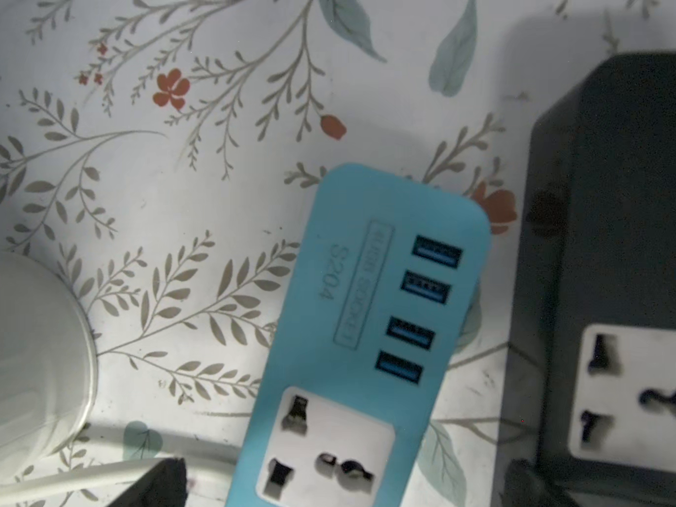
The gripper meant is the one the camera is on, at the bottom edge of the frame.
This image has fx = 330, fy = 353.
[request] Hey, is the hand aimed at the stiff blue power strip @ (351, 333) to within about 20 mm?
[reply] No.
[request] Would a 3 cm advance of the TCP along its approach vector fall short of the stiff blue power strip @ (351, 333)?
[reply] No.
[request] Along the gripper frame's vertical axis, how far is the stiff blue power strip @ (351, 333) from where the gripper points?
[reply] Up: 37 mm.
